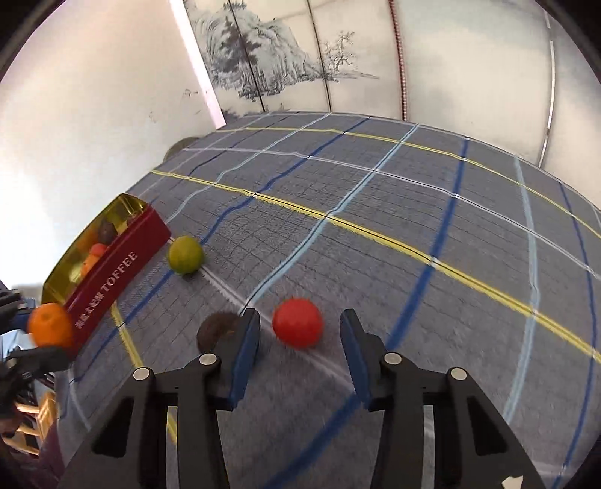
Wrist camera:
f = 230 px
<question>Where in the image do you see a tomato, and how far from the camera (in millimetres)?</question>
<answer>(298, 322), 128 mm</answer>
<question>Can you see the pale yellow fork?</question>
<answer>No</answer>
<question>Tell me how far into the scene point (276, 296) sits, measured from the camera. Roughly is fine.</question>
<answer>Approximately 170 mm</answer>
